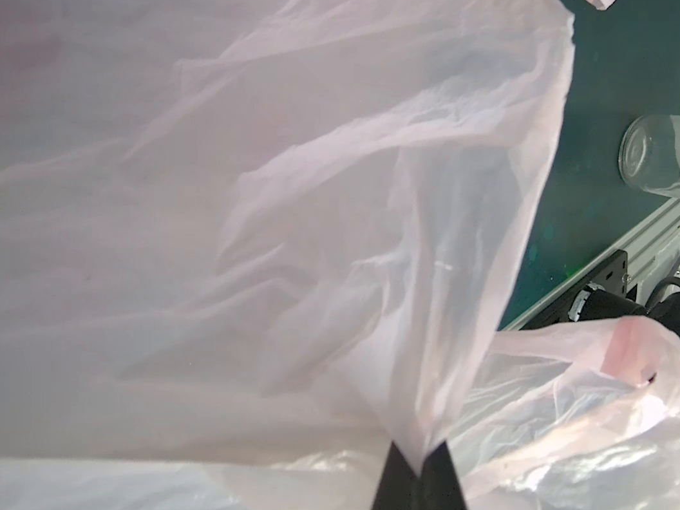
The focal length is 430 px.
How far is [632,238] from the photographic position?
19.81 inches

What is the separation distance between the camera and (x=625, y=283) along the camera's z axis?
0.511m

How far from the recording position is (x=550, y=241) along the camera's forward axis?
0.414 m

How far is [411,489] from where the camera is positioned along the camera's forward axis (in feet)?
0.267

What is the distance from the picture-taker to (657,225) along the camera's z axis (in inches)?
20.87

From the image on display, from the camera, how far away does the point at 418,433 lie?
89mm

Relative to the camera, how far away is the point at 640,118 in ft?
1.418

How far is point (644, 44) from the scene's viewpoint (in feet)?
1.350
